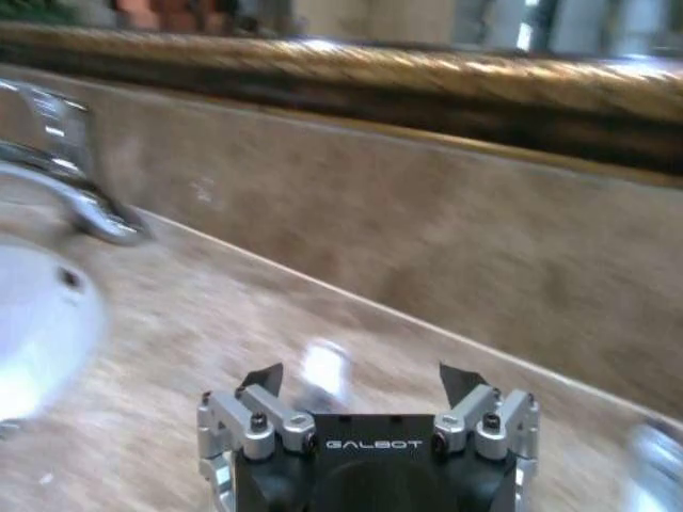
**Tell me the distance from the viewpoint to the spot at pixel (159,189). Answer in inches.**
The camera is 18.3 in from the spot at pixel (159,189).

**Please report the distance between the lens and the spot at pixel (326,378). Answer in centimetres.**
It's about 25.7 cm away.

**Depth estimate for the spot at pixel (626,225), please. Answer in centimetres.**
Depth: 24.1 cm.

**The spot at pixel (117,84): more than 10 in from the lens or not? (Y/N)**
Y.

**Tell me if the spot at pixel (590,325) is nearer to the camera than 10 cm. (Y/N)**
N.

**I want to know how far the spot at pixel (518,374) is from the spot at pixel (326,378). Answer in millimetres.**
Approximately 155 mm.

